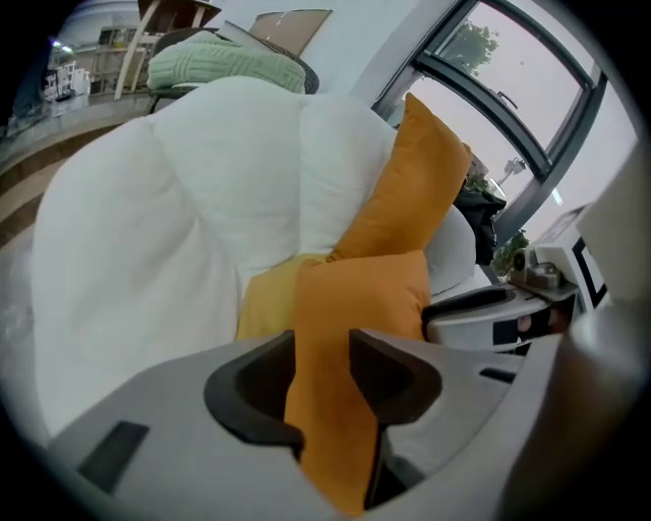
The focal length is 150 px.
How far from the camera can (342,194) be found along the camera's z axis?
30.3 cm

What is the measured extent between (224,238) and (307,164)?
0.647 ft

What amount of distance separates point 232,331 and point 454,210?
585 millimetres

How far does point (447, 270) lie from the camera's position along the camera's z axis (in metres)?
0.352

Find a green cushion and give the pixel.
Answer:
(224, 66)

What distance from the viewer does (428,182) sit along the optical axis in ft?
0.708

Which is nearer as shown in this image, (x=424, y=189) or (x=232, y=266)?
(x=232, y=266)

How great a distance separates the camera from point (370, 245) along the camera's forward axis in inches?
10.81

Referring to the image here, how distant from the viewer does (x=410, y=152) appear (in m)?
0.210

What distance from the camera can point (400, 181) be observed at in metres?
0.229

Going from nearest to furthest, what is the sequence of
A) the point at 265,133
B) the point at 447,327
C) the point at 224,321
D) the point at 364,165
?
the point at 447,327, the point at 224,321, the point at 265,133, the point at 364,165

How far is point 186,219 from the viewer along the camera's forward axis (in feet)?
0.447

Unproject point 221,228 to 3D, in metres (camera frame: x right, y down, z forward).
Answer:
(-0.135, -0.038, 0.179)

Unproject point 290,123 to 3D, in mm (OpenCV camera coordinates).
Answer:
(-59, -237, 219)

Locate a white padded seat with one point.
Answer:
(153,203)

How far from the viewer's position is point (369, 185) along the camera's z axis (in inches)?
13.01

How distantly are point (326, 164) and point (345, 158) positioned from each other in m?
0.047

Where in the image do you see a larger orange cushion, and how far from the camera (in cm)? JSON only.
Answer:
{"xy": [407, 183], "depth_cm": 22.5}

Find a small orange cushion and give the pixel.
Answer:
(356, 304)

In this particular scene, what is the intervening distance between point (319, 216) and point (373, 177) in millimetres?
165

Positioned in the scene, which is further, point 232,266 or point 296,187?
point 296,187
